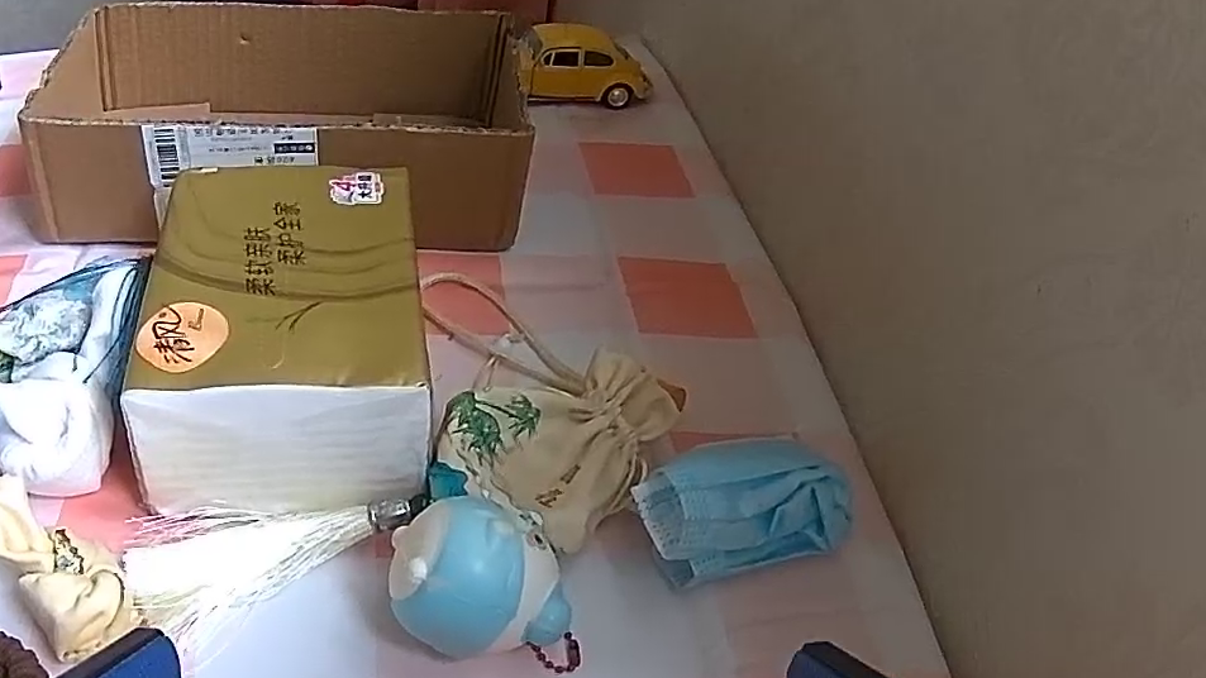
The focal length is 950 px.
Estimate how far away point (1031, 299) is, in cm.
27.0
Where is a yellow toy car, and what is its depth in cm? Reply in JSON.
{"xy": [565, 63], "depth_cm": 54.0}
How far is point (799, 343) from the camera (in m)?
0.411
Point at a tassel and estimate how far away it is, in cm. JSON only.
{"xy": [205, 566], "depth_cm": 29.8}
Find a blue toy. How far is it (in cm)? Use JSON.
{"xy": [472, 583], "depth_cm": 25.7}
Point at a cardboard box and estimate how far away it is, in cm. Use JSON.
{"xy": [149, 92], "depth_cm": 48.9}
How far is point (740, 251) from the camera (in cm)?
45.7
